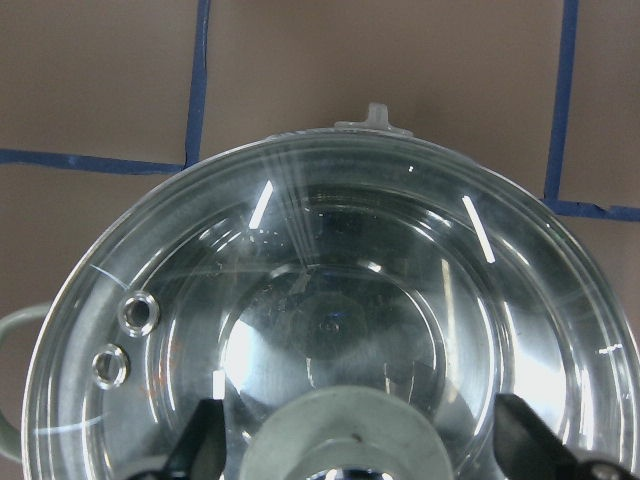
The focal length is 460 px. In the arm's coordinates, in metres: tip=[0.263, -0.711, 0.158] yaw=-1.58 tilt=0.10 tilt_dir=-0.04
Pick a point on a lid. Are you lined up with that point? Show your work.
Lid: pixel (278, 302)
Going straight down, the gripper lands at: (357, 410)
Gap right in the image ~ -0.038 m
Gap up in the image ~ 0.023 m
Image right, in the arm's axes = (cos(yaw), sin(yaw)) = (cos(-1.58), sin(-1.58)) = (-0.009, -1.000)
Image up, in the arm's axes = (-sin(yaw), cos(yaw)) = (1.000, -0.009)
Move = gap right * image right + gap up * image up = -0.038 * (-0.009, -1.000) + 0.023 * (1.000, -0.009) = (0.023, 0.038) m
New position = tip + move = (0.263, -0.711) + (0.023, 0.038) = (0.286, -0.673) m
Length of the move = sqrt(0.023**2 + 0.038**2) = 0.044 m
Lined up (within 0.02 m)? 0.044 >= 0.02, so no
